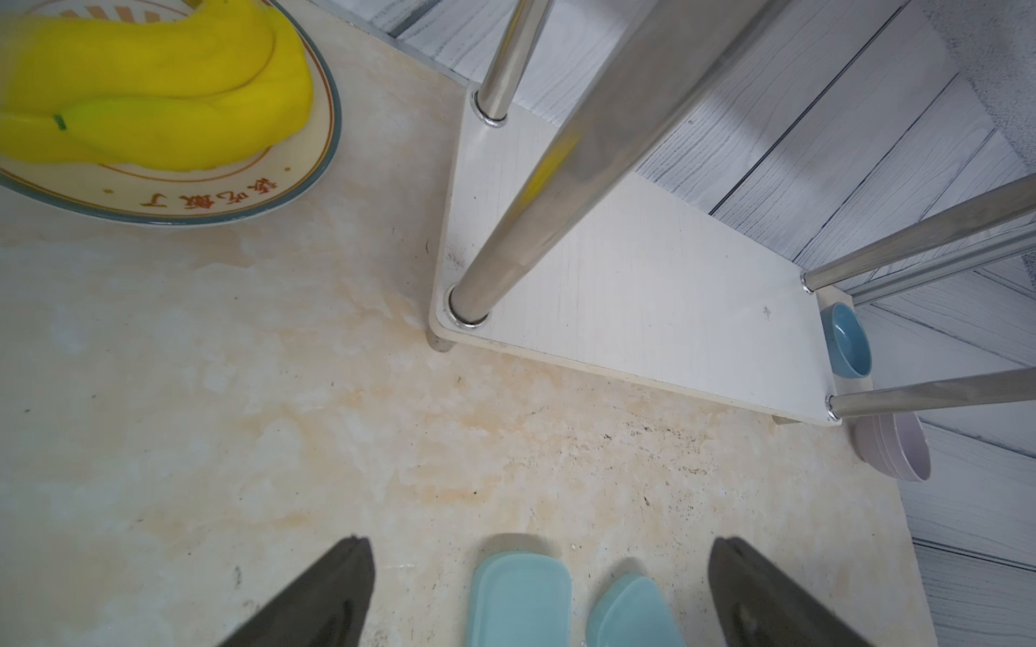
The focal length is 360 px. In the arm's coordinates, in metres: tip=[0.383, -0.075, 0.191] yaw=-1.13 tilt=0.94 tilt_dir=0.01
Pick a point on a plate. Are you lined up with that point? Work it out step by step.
Plate: pixel (120, 192)
Where the gripper would land if lowered vertically: (397, 510)
Error right in the picture ~ -0.170 m
Error up in the picture ~ 0.158 m
Picture right, in the arm's axes = (cos(yaw), sin(yaw)) = (cos(-1.13), sin(-1.13)) = (0.427, -0.904)
Picture up, in the arm's axes = (-sin(yaw), cos(yaw)) = (0.904, 0.427)
Move = error right * picture right + error up * picture up = -0.170 * (0.427, -0.904) + 0.158 * (0.904, 0.427) = (0.070, 0.221) m
Target = tip + move = (0.383, -0.075) + (0.070, 0.221) = (0.453, 0.146) m
Distance to move = sqrt(0.070**2 + 0.221**2) = 0.232 m
Lined up (within 0.02 m)? 0.232 >= 0.02, so no
